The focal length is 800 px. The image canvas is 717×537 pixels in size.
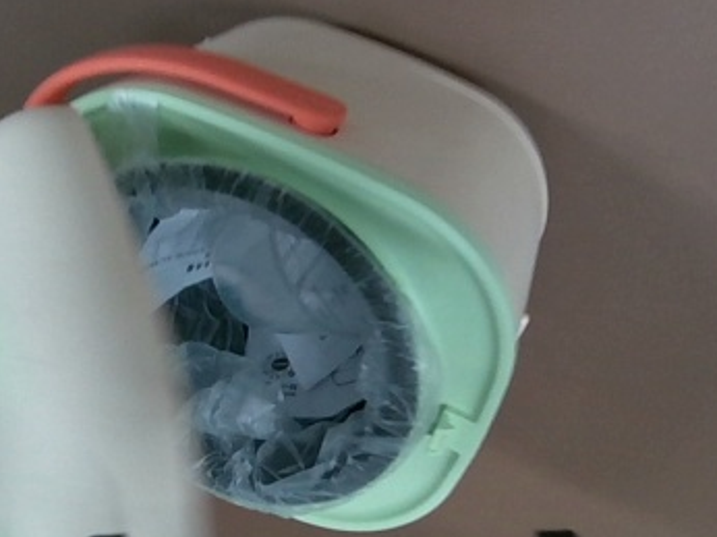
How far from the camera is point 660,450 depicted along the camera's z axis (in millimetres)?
450

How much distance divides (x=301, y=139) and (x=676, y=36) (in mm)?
192

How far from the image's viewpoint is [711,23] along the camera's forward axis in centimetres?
33.9

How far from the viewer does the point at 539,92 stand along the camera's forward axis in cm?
37.9

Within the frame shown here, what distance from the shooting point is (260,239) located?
27.2 cm

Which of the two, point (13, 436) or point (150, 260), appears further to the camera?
point (150, 260)

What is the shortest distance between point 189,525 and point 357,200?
0.356ft

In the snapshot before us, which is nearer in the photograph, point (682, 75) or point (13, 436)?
point (13, 436)

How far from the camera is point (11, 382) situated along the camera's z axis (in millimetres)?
220

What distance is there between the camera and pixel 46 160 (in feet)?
0.785

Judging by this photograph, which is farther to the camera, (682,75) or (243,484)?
(682,75)

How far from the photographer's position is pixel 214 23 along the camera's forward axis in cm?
41.8

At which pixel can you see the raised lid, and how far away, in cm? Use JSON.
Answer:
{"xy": [71, 384], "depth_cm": 21.5}

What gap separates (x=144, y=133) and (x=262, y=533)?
1.351ft

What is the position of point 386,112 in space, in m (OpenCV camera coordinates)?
(0.011, -0.058, 0.296)

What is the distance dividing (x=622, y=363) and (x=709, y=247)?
3.26 inches

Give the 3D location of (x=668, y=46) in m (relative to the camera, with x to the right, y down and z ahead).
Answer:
(0.139, -0.099, 0.350)

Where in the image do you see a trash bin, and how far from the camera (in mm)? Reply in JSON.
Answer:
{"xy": [342, 260], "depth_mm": 261}

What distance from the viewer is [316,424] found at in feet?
0.972
